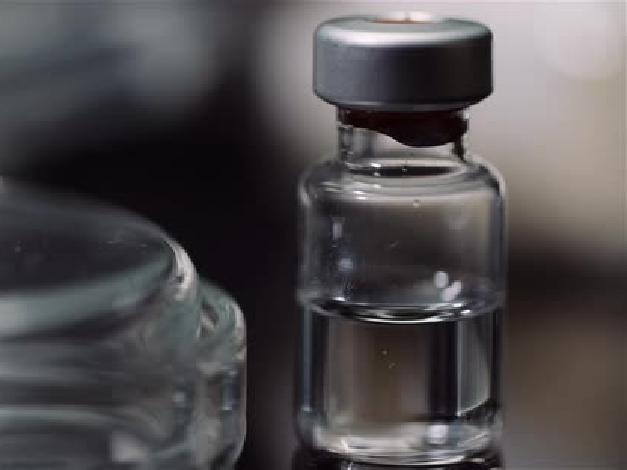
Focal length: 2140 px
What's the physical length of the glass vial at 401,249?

0.04 m

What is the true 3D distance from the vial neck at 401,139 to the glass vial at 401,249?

0.01 m

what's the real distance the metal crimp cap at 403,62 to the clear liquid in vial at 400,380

0.03 m

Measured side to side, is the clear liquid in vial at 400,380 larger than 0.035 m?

no

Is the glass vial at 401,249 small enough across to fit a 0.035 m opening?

yes

